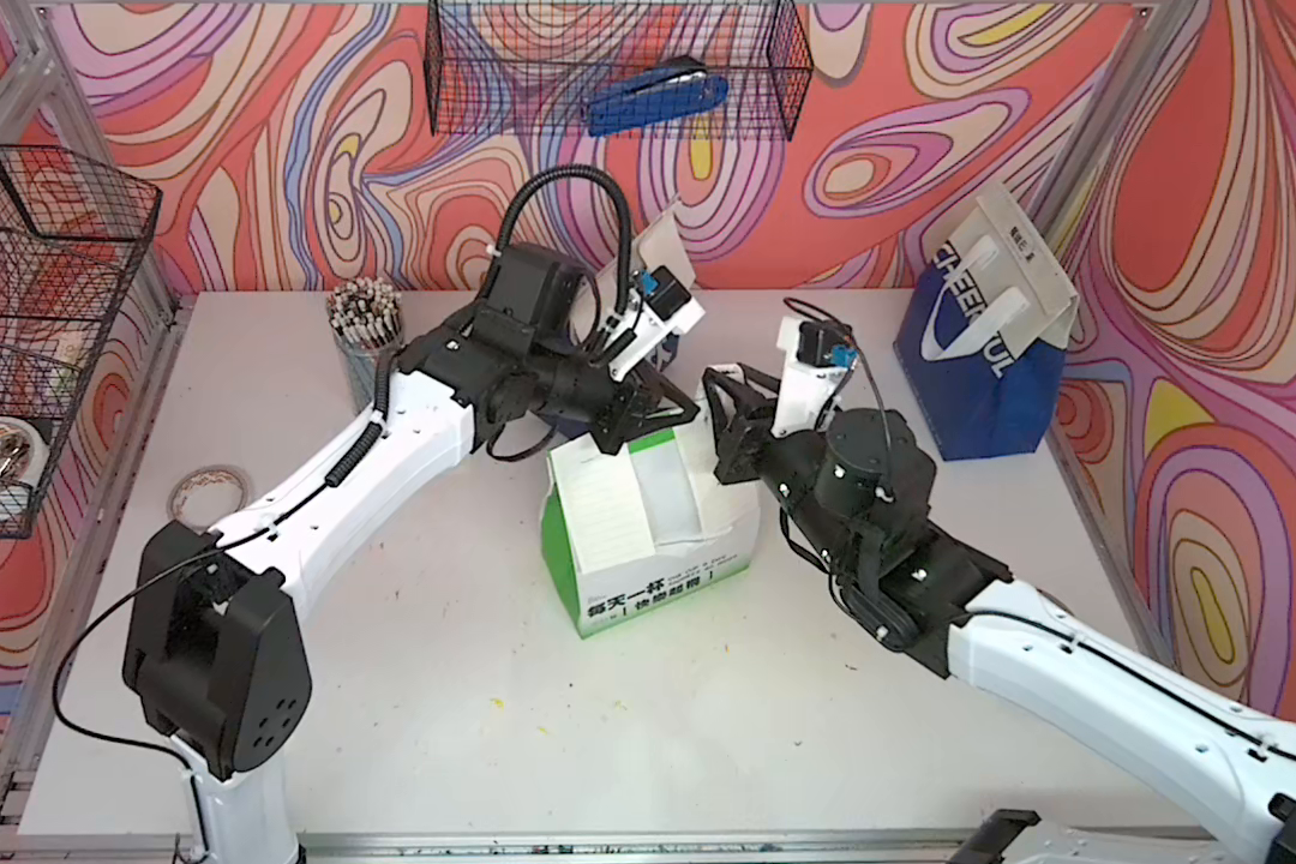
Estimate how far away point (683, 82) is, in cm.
90.0
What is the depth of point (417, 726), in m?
0.87
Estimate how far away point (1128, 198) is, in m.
1.03
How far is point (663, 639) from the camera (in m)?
0.91
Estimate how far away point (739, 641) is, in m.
0.92
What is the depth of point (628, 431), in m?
0.73
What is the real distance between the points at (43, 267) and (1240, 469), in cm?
125.7
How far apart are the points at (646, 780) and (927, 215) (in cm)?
79.9
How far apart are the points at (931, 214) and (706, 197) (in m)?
0.30
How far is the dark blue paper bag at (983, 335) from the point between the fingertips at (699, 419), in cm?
38.9
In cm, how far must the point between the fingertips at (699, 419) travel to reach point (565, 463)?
12.3
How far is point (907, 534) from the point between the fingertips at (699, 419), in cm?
20.8
